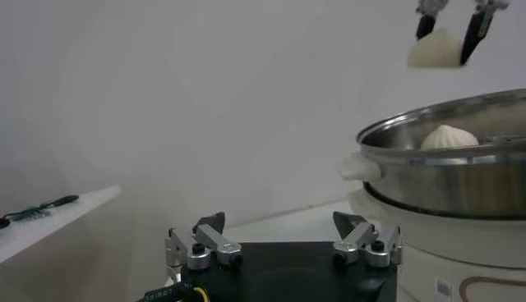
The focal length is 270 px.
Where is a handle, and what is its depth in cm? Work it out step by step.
Position in the image: (357, 168)
Opposite edges: (338, 167), (379, 167)
Size in pixels = 379 - 338 = 41 px
Physical size ~ 5.6 cm
Distance from the camera = focal length * physical size / size in pixels = 270 * 5.6 / 41 = 36.9 cm
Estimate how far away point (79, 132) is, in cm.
70.6
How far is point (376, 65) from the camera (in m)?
0.656
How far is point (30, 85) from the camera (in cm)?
68.1
